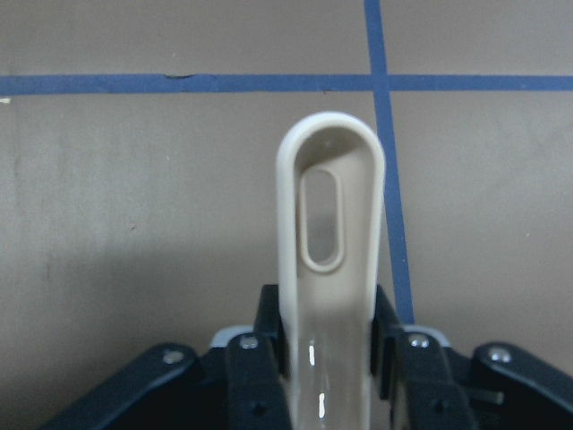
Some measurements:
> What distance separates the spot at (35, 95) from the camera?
The camera is 20.4 centimeters from the spot at (35, 95).
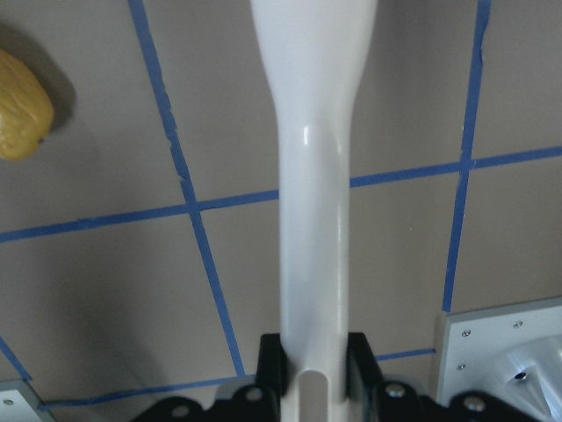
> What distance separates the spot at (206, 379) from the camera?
The camera is 48.5 centimeters from the spot at (206, 379).
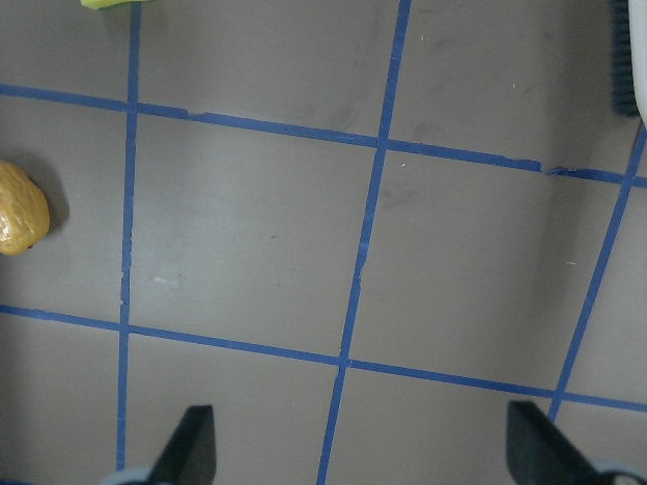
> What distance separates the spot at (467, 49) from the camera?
The camera is 43.2 centimeters from the spot at (467, 49).
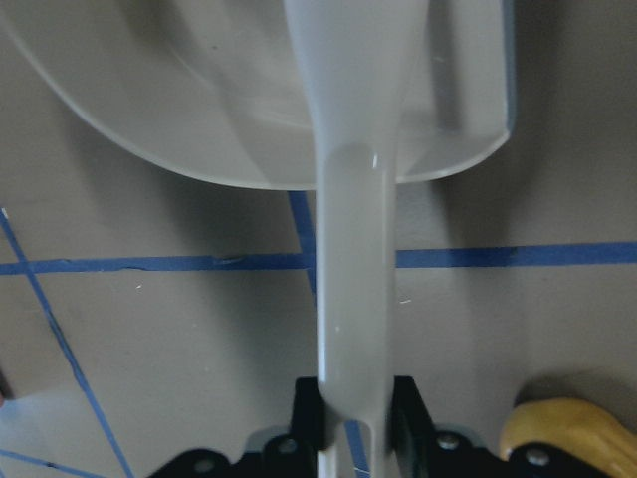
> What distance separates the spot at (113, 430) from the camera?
The camera is 39.7 centimeters from the spot at (113, 430).
